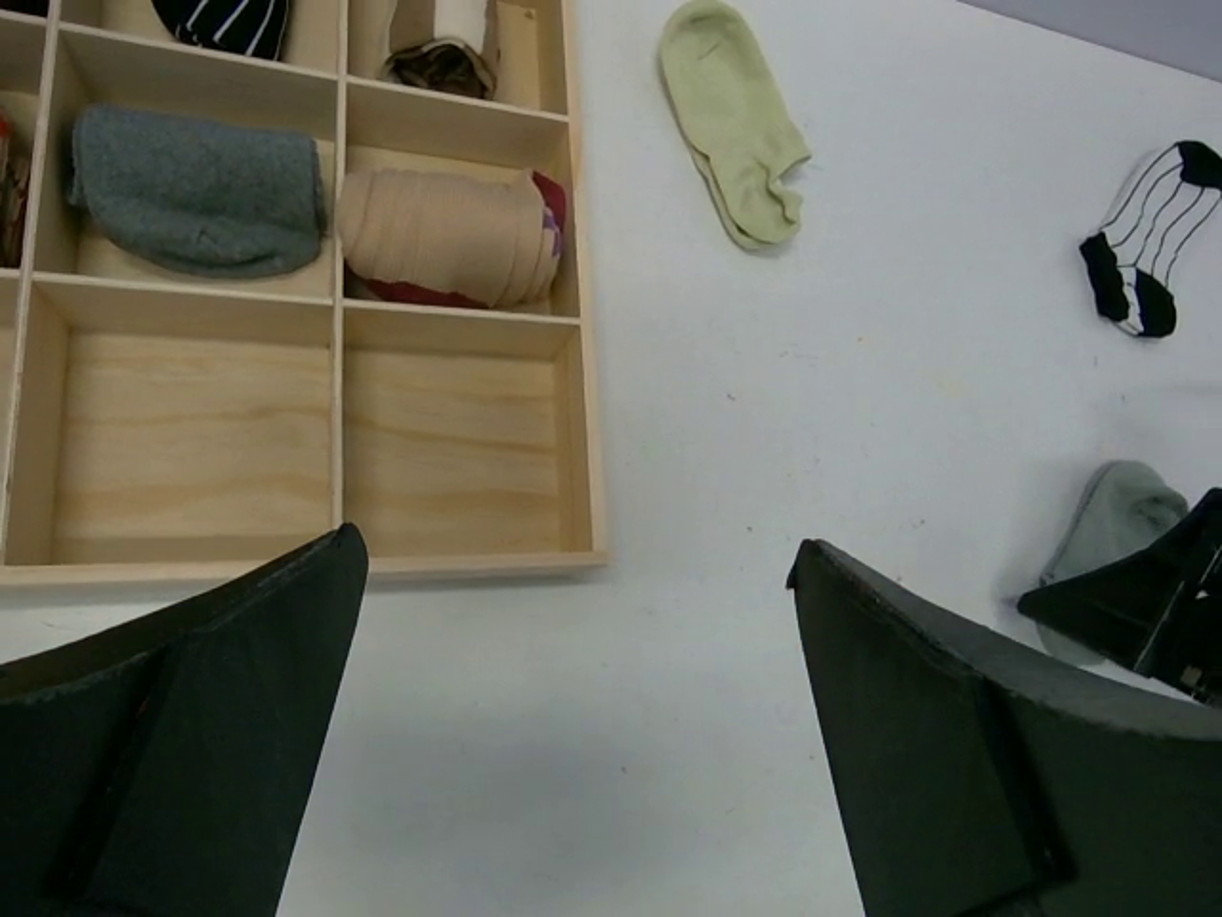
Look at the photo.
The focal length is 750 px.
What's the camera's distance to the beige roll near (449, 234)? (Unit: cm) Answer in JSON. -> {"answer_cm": 32.6}
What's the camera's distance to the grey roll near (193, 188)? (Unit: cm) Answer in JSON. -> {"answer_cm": 31.2}
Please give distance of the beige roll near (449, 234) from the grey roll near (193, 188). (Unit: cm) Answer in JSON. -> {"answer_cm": 10.8}
